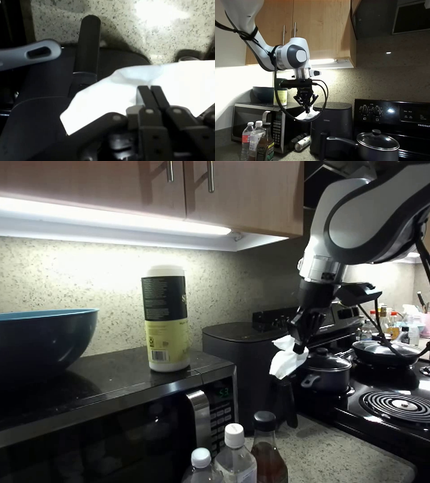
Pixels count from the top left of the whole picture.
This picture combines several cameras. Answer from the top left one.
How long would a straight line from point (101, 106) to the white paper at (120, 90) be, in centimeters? 2.0
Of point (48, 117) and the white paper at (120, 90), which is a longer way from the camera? point (48, 117)
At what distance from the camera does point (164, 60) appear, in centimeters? 49.5
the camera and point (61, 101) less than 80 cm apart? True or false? true
